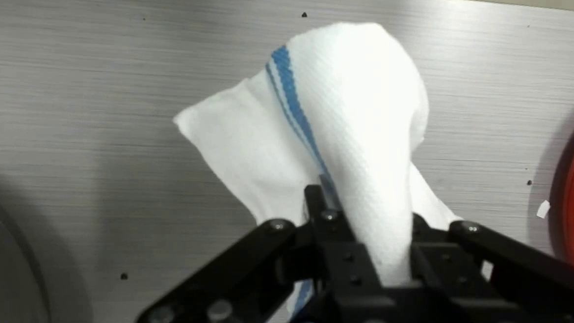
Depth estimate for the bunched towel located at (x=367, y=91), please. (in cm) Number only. 13.1
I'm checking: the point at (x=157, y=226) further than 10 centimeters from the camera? yes
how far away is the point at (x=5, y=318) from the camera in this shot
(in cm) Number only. 28.9
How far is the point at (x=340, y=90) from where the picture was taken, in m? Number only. 0.131
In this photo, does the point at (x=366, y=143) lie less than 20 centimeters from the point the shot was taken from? yes
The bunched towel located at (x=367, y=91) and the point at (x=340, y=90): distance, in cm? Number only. 1.0
